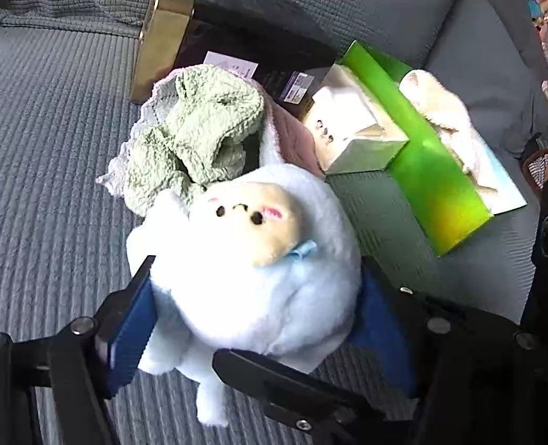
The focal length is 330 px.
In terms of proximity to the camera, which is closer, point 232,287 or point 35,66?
point 232,287

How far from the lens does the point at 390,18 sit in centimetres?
35.7

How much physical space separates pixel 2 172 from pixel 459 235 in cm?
36.9

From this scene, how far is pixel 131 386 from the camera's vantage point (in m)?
0.129

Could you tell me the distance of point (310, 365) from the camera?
109 millimetres

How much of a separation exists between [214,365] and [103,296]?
0.277 ft

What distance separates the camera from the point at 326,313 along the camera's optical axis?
0.319 feet

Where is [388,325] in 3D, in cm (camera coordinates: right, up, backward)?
(3.2, -3.0, -8.5)

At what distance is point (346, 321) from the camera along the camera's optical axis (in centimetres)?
10.5

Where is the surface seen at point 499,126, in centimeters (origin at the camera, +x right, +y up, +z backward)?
(69.5, 26.6, -78.3)

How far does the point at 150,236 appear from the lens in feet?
0.345

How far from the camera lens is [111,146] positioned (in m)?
0.195

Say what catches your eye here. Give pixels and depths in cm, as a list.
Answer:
- black box (243, 44): 20.3 cm
- pale blue plush toy (249, 260): 8.6 cm
- green box (429, 154): 29.2 cm
- green cloth (196, 128): 15.6 cm

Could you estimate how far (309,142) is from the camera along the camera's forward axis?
272mm

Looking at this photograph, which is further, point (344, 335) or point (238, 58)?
point (238, 58)

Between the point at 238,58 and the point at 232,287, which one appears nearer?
the point at 232,287

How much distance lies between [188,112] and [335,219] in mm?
108

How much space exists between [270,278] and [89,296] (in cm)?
10.7
